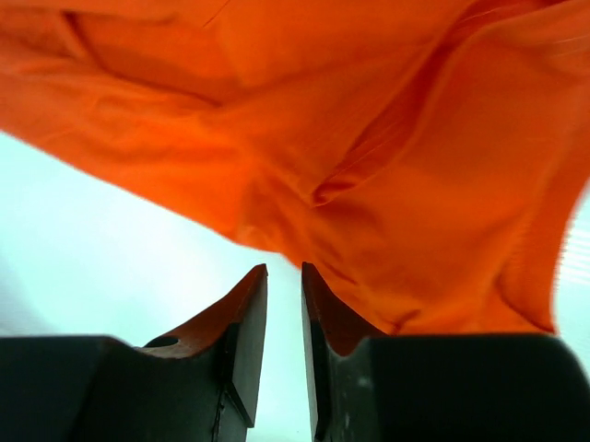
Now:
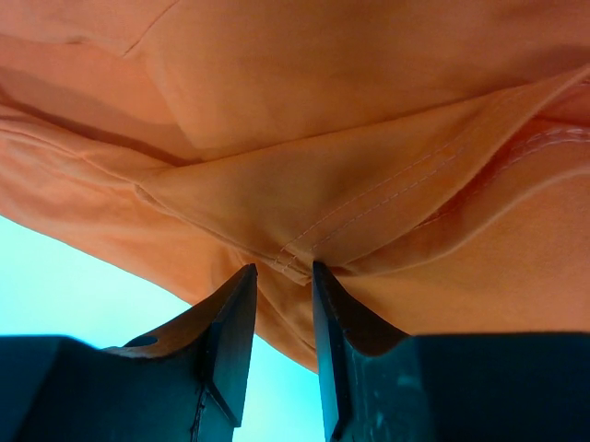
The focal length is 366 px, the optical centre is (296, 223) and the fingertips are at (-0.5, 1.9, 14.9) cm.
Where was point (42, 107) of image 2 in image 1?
[131, 73]
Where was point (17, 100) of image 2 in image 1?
[111, 70]
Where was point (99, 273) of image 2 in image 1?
[148, 221]
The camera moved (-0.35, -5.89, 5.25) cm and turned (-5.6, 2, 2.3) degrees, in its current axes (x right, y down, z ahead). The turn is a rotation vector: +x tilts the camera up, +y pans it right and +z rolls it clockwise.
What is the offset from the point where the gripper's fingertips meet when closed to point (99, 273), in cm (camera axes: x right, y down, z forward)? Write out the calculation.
Same point in image 1: (148, 221)
Lens distortion: small
Without the rotation = (148, 221) rotated by (5.6, -2, -2.3) degrees = (132, 191)
Disparity in y = 191 - 273 = -82 px
Pixels from centre = 191 - 223 = -32 px
Depth = (focal length * move down - pixels from centre * move ahead) / disparity = (366 * (-5.89) - (-32) * 5.25) / (-82) = (-2155.74 - (-168)) / (-82) = -1987.74 / (-82) = 24.2 cm
Right of the camera ~ -13.2 cm
Down from the camera ~ 3.4 cm
Offset = (right, down, depth) - fingertips = (-13.2, 3.4, 24.2) - (-0.5, 1.9, 14.9) = (-12.7, 1.5, 9.3) cm
Between the fingers? no
